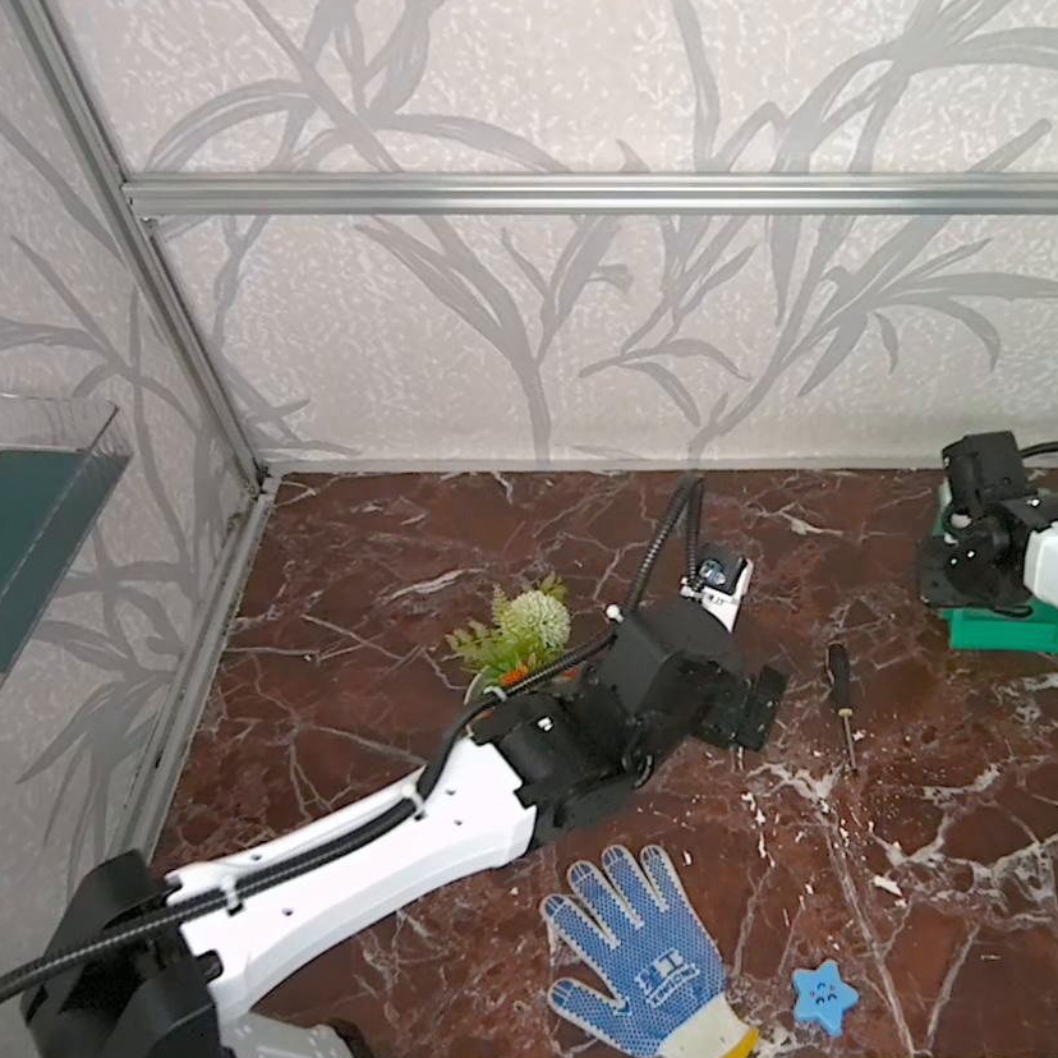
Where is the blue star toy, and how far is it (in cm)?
(824, 996), 81.1 cm
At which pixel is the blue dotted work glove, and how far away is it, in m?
(670, 1003), 0.817 m
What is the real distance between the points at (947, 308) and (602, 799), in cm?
78.7
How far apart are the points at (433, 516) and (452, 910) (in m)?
0.502
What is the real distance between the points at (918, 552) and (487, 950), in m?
0.546
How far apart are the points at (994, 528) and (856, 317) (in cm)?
46.5
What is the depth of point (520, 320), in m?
1.110
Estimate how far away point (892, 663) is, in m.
1.050
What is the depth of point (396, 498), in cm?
120.8
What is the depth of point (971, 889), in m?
0.888
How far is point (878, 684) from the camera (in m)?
1.035
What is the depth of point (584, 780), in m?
0.547
